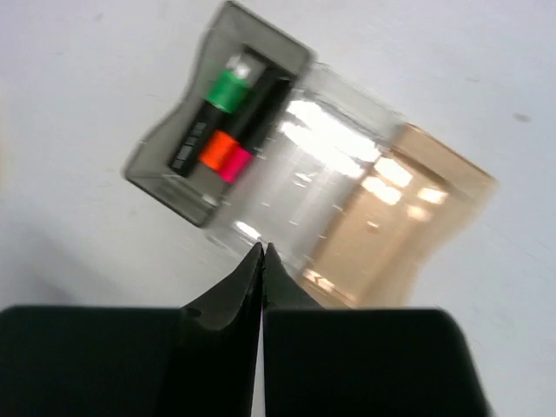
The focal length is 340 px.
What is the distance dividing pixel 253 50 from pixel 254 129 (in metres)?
0.072

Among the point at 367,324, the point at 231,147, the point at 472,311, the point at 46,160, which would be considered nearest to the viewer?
the point at 367,324

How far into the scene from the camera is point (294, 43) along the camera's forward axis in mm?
270

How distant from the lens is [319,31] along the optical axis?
305 millimetres

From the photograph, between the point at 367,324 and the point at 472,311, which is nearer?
the point at 367,324

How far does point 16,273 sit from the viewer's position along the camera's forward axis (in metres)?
0.356

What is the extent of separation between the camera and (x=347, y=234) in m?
0.320

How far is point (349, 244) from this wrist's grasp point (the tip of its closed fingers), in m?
0.187

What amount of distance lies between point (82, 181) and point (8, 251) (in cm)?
11.5

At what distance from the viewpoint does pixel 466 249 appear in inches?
12.24

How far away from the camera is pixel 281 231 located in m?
0.325

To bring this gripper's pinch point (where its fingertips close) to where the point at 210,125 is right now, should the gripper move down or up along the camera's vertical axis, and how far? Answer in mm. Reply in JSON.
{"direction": "up", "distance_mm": 94}

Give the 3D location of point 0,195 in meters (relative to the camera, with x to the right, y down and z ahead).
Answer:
(-0.289, -0.019, 0.350)

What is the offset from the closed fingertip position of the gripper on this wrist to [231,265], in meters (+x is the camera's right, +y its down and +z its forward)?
(-0.039, 0.034, 0.184)

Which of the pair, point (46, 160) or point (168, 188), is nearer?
point (168, 188)

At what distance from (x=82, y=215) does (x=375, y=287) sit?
0.300 metres

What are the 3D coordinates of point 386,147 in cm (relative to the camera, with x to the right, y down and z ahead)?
(9.8, -6.1, 30.9)

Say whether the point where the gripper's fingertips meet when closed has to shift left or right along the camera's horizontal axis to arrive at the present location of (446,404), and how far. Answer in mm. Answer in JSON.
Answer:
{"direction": "right", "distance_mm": 21}

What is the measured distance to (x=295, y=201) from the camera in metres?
0.321

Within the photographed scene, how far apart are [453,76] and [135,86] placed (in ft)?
0.965

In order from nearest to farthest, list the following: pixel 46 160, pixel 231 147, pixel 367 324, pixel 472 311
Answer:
pixel 367 324 < pixel 231 147 < pixel 472 311 < pixel 46 160

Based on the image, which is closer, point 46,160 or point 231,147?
point 231,147

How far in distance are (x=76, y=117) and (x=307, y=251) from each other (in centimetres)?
26.4

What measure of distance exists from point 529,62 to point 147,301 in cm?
41.8

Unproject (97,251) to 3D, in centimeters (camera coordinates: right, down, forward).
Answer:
(-18.4, 3.9, 34.5)

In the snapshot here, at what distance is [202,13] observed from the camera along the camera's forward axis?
314mm

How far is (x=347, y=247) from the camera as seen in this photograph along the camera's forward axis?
32.1 cm
